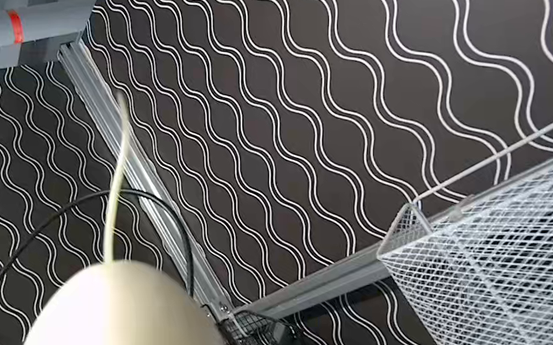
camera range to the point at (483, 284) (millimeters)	327
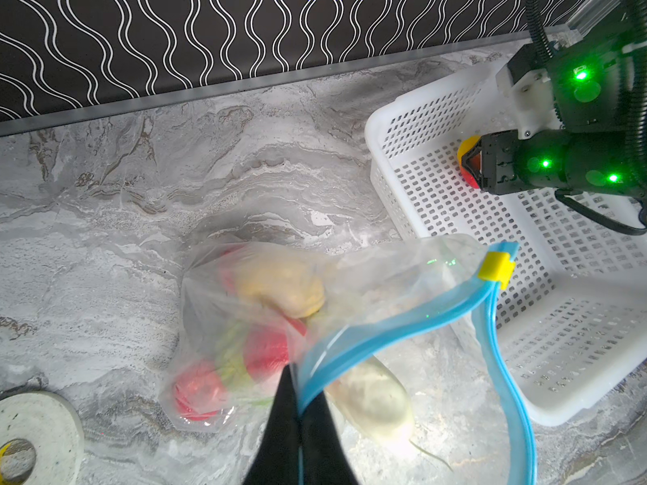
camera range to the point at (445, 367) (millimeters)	381
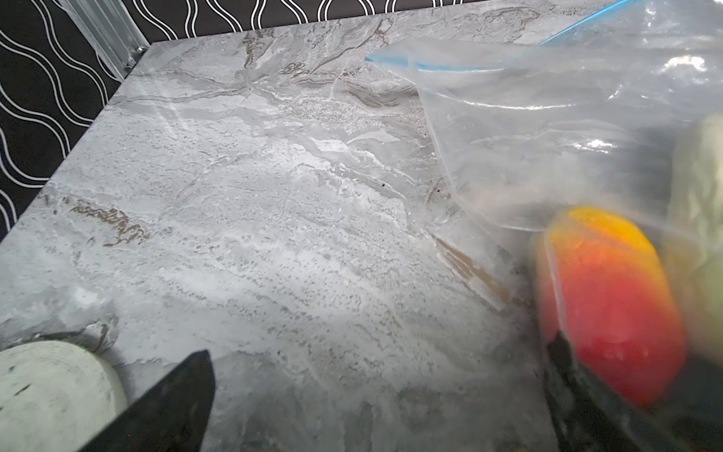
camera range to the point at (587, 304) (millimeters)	122
